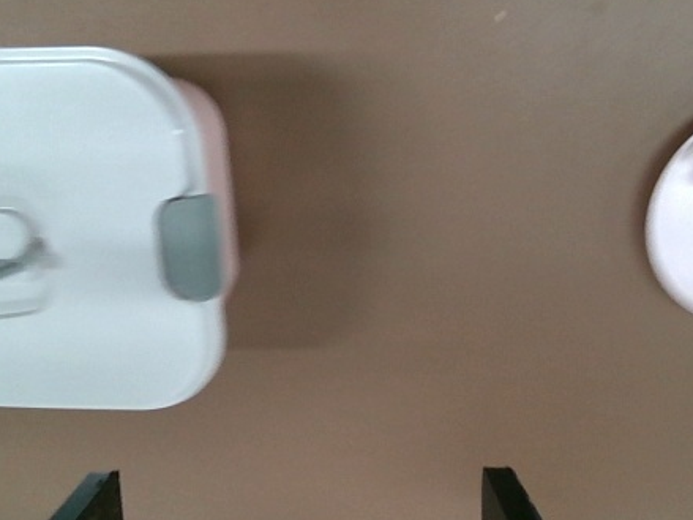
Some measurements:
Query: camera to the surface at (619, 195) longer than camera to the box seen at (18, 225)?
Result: yes
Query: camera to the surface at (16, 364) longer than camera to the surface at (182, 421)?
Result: no
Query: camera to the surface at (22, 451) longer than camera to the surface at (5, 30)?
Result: yes
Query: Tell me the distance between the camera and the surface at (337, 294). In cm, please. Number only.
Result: 54.1
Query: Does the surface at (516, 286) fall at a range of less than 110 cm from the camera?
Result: yes
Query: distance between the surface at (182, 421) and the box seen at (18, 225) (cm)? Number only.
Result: 29.2
